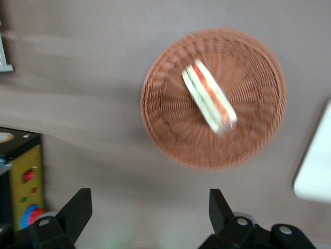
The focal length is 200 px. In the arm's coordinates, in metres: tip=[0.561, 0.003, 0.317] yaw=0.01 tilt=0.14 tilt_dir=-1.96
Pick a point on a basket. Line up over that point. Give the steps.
Basket: at (165, 129)
Spot straight below the gripper: (168, 110)
Error right in the image ≈ -0.005 m
Error up in the image ≈ -0.046 m
Image right, in the arm's axes = (cos(yaw), sin(yaw)) = (cos(0.01), sin(0.01)) = (1.000, 0.010)
Image up, in the arm's axes = (-sin(yaw), cos(yaw)) = (-0.010, 1.000)
Move = error right · image right + error up · image up = -0.005 · (1.000, 0.010) + (-0.046) · (-0.010, 1.000) = (-0.005, -0.046) m
New position = tip + move = (0.561, 0.003) + (-0.005, -0.046) = (0.556, -0.043) m
Distance to move = √((-0.005)² + (-0.046)²) = 0.046 m
Lined up before the move (within 0.02 m)? 0.046 ≥ 0.02, so no
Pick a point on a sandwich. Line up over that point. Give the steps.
Sandwich: at (209, 97)
Spot straight below the gripper: (168, 110)
Error right in the image ≈ 0.078 m
Error up in the image ≈ 0.043 m
Image right, in the arm's axes = (cos(yaw), sin(yaw)) = (cos(0.01), sin(0.01)) = (1.000, 0.010)
Image up, in the arm's axes = (-sin(yaw), cos(yaw)) = (-0.010, 1.000)
Move = error right · image right + error up · image up = 0.078 · (1.000, 0.010) + 0.043 · (-0.010, 1.000) = (0.078, 0.044) m
New position = tip + move = (0.561, 0.003) + (0.078, 0.044) = (0.639, 0.047) m
Distance to move = √(0.078² + 0.044²) = 0.090 m
Lined up before the move (within 0.02 m)? 0.090 ≥ 0.02, so no
